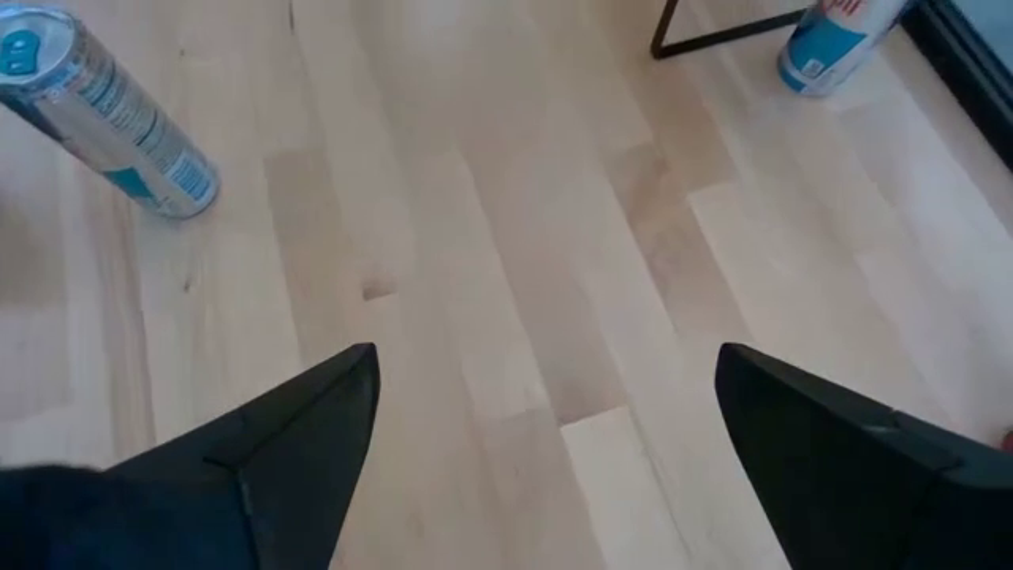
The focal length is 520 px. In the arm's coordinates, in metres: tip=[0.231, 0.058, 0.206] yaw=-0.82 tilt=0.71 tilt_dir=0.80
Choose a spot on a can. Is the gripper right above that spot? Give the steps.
Can: at (72, 92)
Going straight down, the gripper lands at: (537, 435)
Error right in the image ≈ -0.225 m
Error up in the image ≈ 0.151 m
Image right, in the arm's axes = (cos(yaw), sin(yaw)) = (cos(-0.82), sin(-0.82)) = (0.682, -0.731)
Image up, in the arm's axes = (-sin(yaw), cos(yaw)) = (0.731, 0.682)
Move = error right × image right + error up × image up = -0.225 × (0.682, -0.731) + 0.151 × (0.731, 0.682) = (-0.043, 0.267) m
New position = tip + move = (0.231, 0.058) + (-0.043, 0.267) = (0.188, 0.325) m
Length of the move = √((-0.043)² + 0.267²) = 0.270 m
Lined up (within 0.02 m)? 0.270 ≥ 0.02, so no
